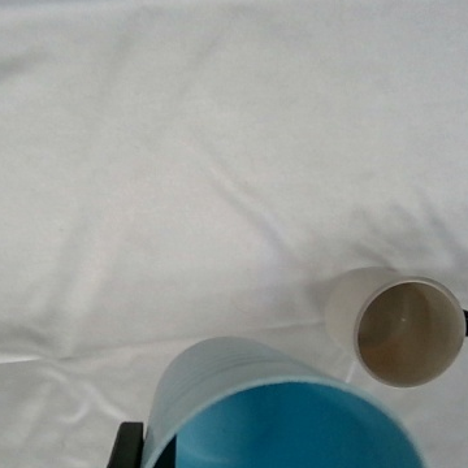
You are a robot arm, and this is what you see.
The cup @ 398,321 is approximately 11.5 cm in width.
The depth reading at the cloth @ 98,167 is 45.8 cm.
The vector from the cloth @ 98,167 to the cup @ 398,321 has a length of 31.4 cm.
